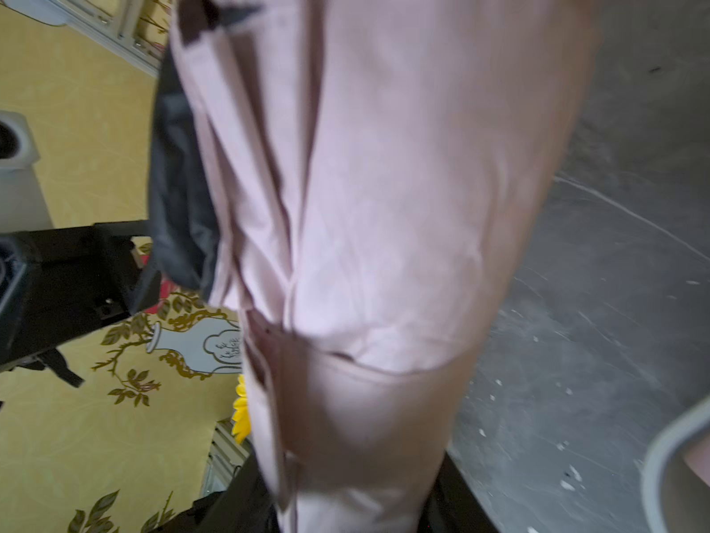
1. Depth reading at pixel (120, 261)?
~0.220 m
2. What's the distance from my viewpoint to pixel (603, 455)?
~0.272 m
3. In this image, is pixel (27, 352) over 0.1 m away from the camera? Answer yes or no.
yes
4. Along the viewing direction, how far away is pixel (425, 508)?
~0.075 m
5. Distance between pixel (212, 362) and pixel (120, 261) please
~0.507 m
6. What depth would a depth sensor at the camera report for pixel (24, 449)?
~0.466 m
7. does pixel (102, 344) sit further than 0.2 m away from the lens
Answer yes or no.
yes
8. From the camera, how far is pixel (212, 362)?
~0.660 m
